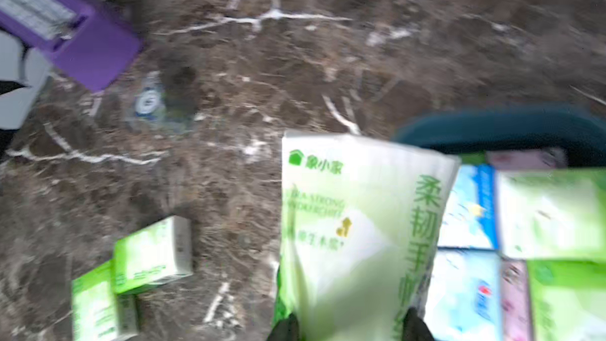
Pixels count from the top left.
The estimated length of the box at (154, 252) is 3.0 inches.
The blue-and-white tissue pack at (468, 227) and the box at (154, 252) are 11.3 inches apart.
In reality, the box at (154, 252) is 2.2 inches wide.
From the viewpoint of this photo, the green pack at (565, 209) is 8.1 inches away.
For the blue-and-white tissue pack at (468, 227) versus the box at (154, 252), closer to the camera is the blue-and-white tissue pack.
